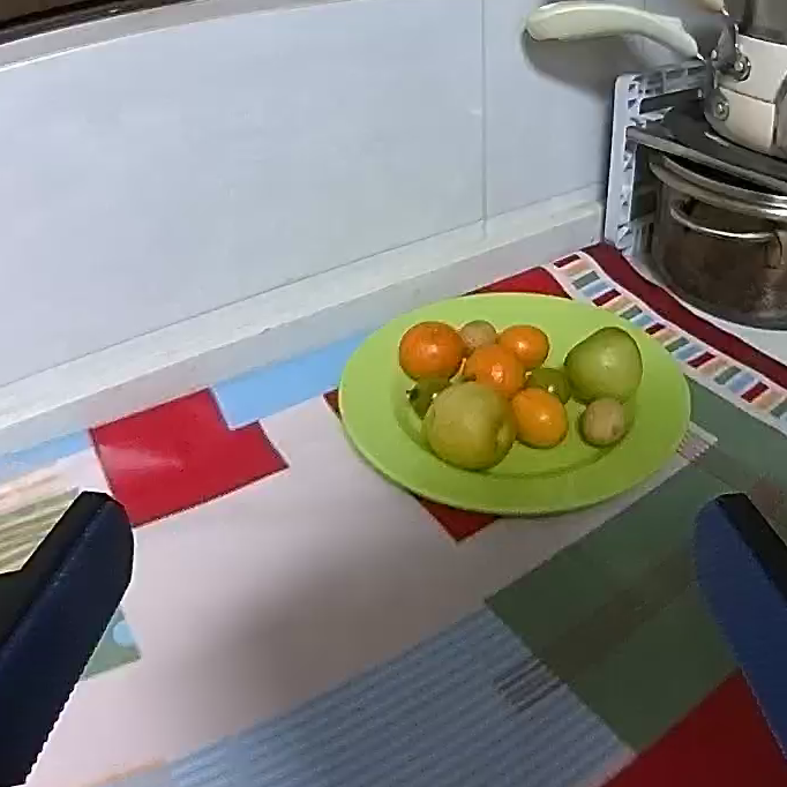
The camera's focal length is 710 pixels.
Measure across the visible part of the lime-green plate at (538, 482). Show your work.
Physical span ≈ 21.9 cm
Edge pixels: (339, 404), (689, 404)
Span in pixels = 689 - 339 = 350 px
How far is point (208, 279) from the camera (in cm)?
44.7
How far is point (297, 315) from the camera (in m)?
0.48
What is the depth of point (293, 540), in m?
0.36
